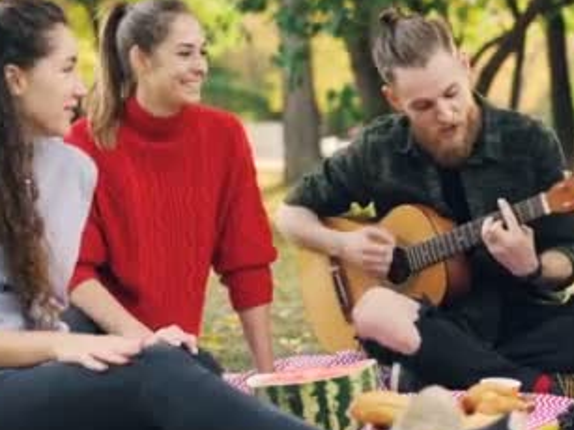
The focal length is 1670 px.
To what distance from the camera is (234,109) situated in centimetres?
5010

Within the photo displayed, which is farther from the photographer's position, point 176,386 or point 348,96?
point 348,96

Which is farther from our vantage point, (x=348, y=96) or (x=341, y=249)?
(x=348, y=96)

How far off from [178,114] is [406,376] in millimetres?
1236

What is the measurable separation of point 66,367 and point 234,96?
1776 inches

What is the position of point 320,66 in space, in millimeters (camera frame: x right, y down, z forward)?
(731, -3227, 36324)

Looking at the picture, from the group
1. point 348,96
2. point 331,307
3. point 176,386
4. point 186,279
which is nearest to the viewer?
point 176,386

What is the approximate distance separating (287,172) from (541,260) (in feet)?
61.9

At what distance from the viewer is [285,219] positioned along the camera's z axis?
21.9ft

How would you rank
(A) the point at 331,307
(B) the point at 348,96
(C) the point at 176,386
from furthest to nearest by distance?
(B) the point at 348,96 → (A) the point at 331,307 → (C) the point at 176,386

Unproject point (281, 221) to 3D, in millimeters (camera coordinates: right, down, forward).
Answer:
(-22, 26, 6688)

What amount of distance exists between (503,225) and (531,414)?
72 cm

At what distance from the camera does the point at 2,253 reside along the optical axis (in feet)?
14.1

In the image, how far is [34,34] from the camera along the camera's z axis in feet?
14.4

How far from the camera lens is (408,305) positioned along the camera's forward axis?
232 inches

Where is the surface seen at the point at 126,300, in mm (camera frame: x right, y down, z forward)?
(-550, 291, 5733)

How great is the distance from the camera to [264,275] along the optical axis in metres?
5.96

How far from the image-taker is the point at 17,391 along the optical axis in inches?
159

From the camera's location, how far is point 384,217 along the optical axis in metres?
6.41

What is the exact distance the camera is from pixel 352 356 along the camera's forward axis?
6.79 m

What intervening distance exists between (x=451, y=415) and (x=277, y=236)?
43.1 feet

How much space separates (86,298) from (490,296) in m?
1.56
